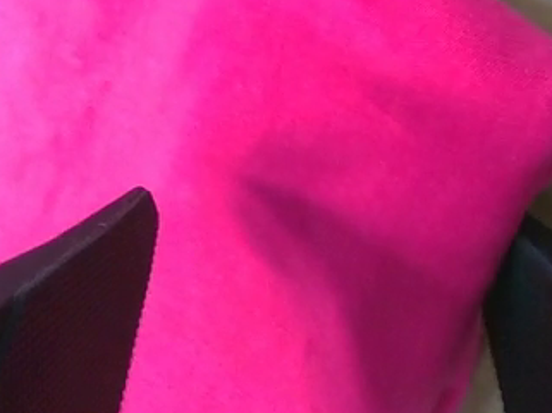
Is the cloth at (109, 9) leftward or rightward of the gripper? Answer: left
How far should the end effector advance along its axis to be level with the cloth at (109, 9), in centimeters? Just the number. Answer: 6
